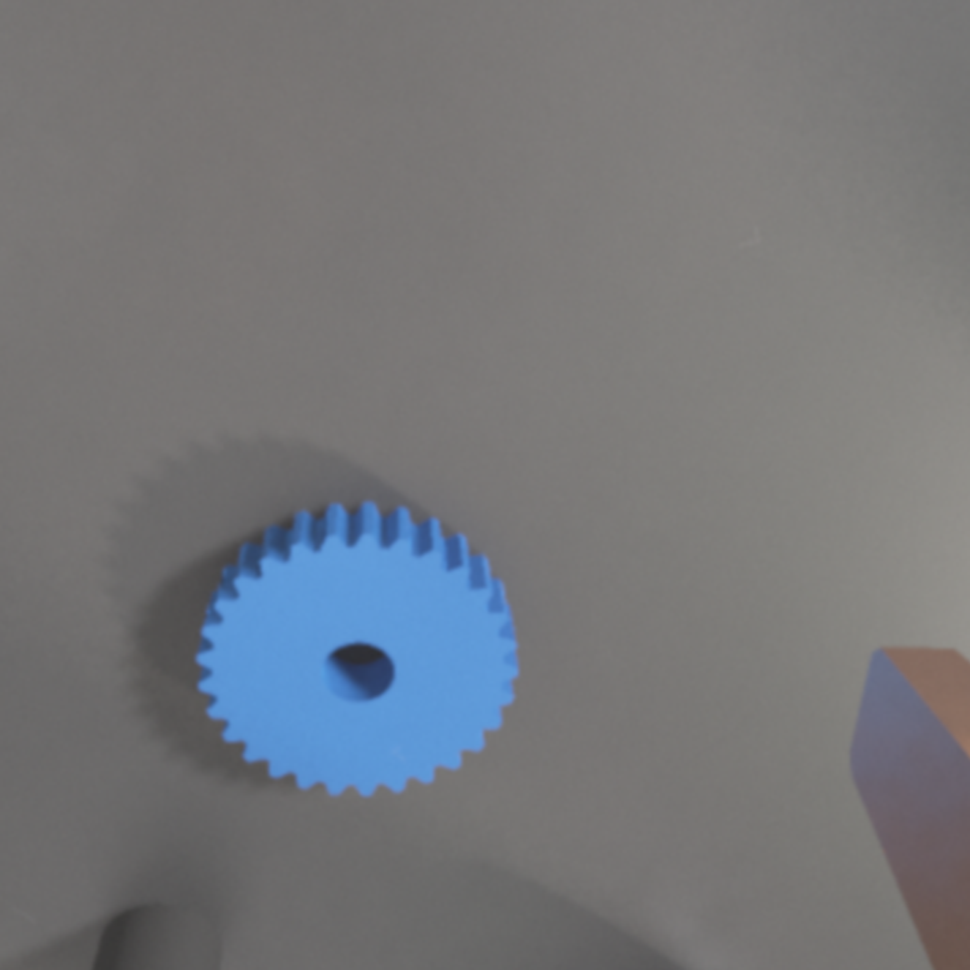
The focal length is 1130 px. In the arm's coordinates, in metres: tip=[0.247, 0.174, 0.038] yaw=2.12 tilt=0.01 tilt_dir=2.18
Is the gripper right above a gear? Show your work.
Gear: pixel (358, 600)
Spot straight below the gripper: (325, 338)
Gap right in the picture ≈ 0.005 m
Gap up in the picture ≈ -0.043 m
Picture right, in the arm's axes = (cos(yaw), sin(yaw)) = (cos(2.12), sin(2.12)) = (-0.522, 0.853)
Picture up, in the arm's axes = (-sin(yaw), cos(yaw)) = (-0.853, -0.522)
Move = gap right × picture right + gap up × picture up = 0.005 × (-0.522, 0.853) + (-0.043) × (-0.853, -0.522) = (0.034, 0.027) m
Goal = tip + move = (0.247, 0.174) + (0.034, 0.027) = (0.281, 0.201) m
Distance to move = √(0.034² + 0.027²) = 0.043 m
Lined up (within 0.02 m)? 0.043 ≥ 0.02, so no
